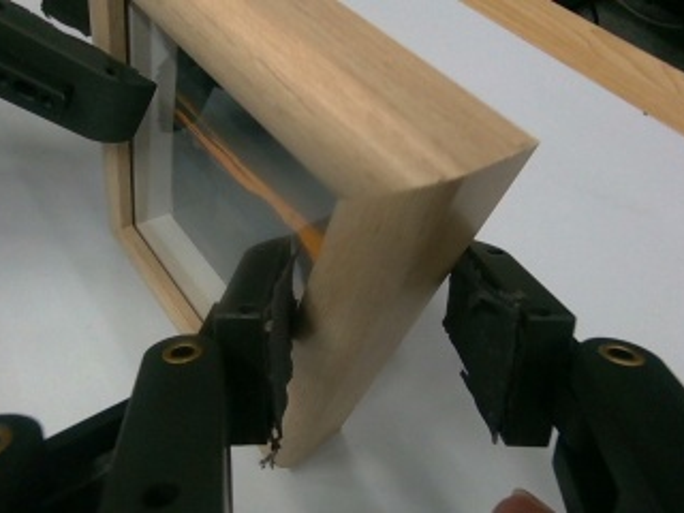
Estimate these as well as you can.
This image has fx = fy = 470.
In this picture, how far from the camera is the spot at column 92, row 398?
=> Close to 159 mm.
the depth at the spot at column 449, row 229?
=> Its depth is about 76 mm.
Of the spot at column 129, row 90 and the spot at column 618, row 216, which has the smaller depth?
=> That would be the spot at column 129, row 90.
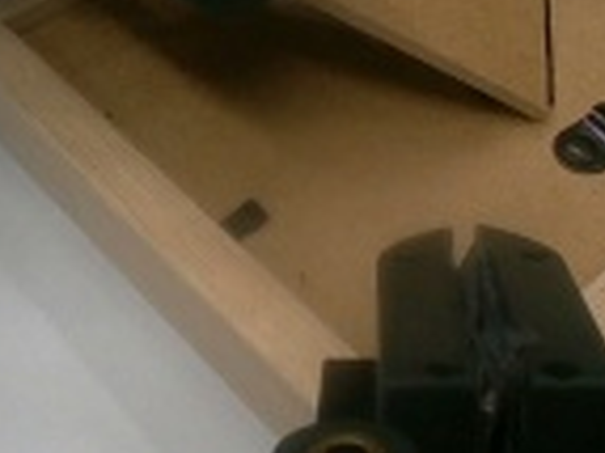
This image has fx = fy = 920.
In this picture, how far from the camera is the spot at column 205, row 260?
=> Close to 122 mm.
the depth at the spot at column 306, row 205?
=> Its depth is about 124 mm.
